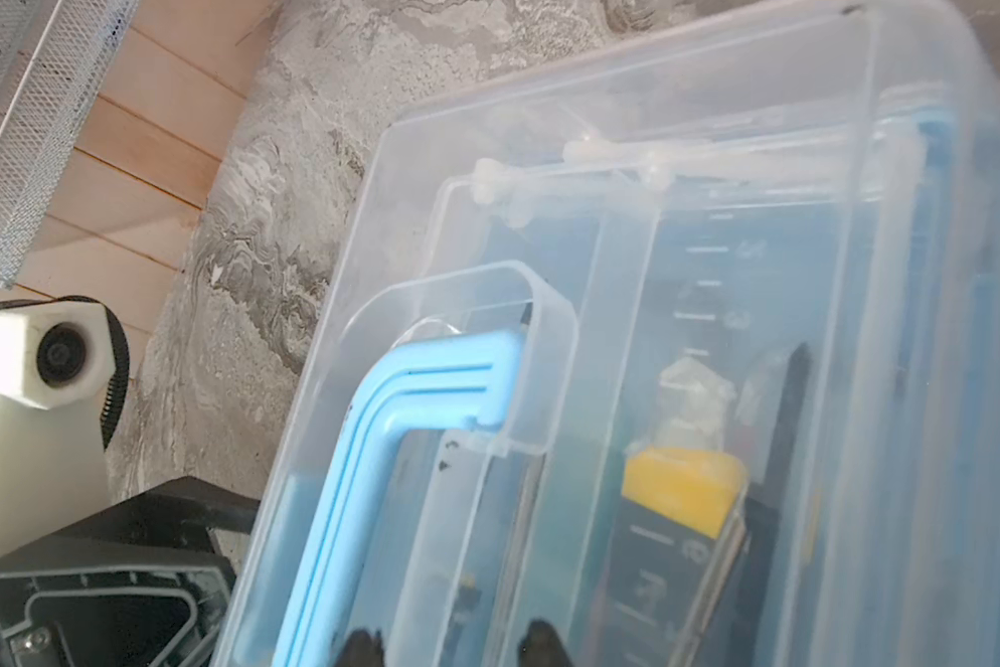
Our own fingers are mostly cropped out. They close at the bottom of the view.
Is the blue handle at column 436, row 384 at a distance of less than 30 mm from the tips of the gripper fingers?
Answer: No
